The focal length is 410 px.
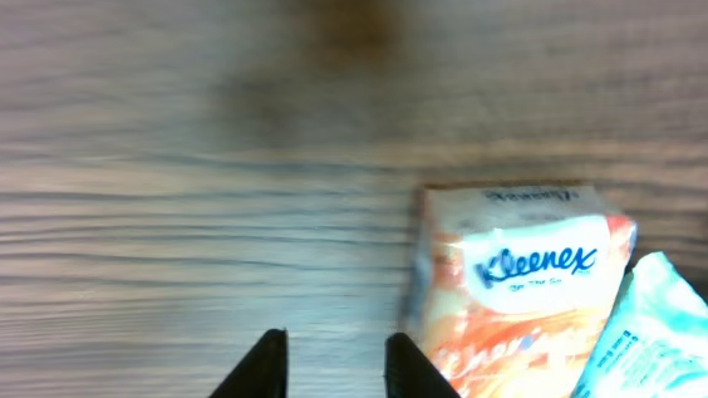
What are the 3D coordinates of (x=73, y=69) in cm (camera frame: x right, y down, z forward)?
(-6.9, -3.2, 9.7)

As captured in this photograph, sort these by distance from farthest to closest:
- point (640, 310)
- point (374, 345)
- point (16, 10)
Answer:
1. point (374, 345)
2. point (640, 310)
3. point (16, 10)

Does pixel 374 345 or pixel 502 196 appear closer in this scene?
pixel 502 196

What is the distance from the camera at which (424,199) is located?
12.1 cm

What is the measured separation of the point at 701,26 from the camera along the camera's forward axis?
10.3cm

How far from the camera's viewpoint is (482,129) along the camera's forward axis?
112 mm

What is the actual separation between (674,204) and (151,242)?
16.1 centimetres

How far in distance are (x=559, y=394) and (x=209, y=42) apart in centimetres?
14.2

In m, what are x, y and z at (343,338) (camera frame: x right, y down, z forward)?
(-0.004, 0.050, 0.145)

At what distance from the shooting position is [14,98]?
3.88 inches

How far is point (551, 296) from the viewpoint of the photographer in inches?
4.17

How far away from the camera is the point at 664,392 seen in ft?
0.418

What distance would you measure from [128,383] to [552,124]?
0.170 meters

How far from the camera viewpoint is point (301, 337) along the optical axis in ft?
0.471

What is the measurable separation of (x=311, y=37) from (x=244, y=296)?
84mm

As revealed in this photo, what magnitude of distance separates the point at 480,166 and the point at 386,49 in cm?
4.2

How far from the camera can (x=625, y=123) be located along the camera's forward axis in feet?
0.372

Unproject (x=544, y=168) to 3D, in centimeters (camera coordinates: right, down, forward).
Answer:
(5.5, -0.9, 11.8)

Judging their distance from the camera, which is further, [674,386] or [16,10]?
[674,386]

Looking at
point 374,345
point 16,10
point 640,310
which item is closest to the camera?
point 16,10

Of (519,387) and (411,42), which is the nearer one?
(411,42)

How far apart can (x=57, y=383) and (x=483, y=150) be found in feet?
0.566

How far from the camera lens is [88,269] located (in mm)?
124
